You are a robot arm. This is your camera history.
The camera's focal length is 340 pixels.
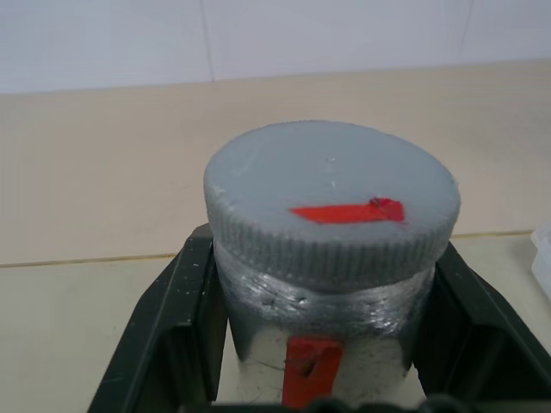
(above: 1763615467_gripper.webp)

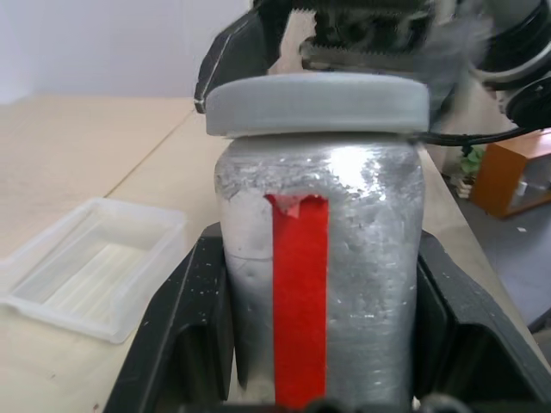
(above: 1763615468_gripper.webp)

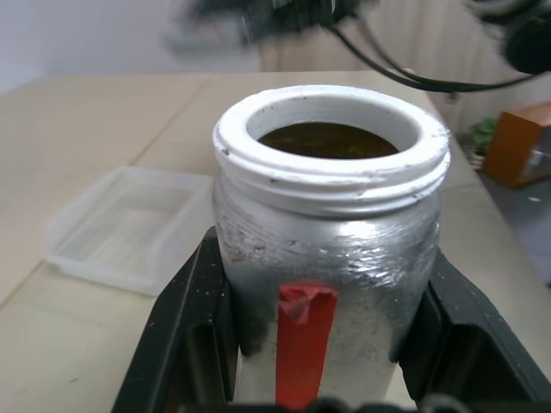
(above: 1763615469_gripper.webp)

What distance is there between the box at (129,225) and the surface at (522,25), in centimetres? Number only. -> 34.1
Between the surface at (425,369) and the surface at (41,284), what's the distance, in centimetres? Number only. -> 28.4
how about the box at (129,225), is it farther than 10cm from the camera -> yes
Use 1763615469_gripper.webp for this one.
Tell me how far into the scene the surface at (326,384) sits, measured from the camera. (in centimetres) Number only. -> 7.0
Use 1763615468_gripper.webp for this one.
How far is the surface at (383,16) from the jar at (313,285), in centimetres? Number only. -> 9.4
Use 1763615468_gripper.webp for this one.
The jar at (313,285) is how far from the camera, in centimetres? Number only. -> 5.9
